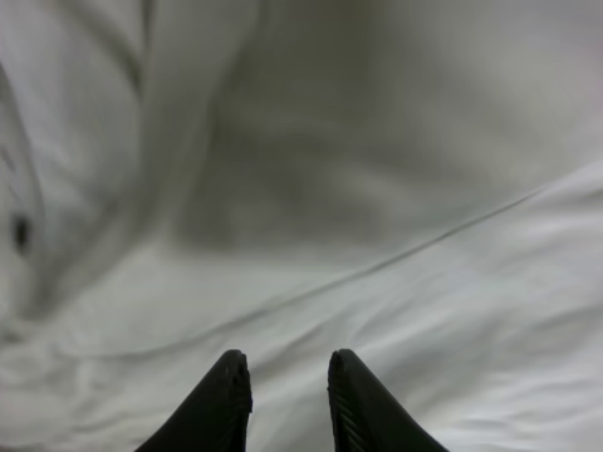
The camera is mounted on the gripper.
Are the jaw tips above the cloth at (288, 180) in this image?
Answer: No.
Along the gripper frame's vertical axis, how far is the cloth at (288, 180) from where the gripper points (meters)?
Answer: Up by 0.026m.
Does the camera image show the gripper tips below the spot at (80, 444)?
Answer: No.
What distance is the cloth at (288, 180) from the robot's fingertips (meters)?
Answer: Approximately 0.065m.
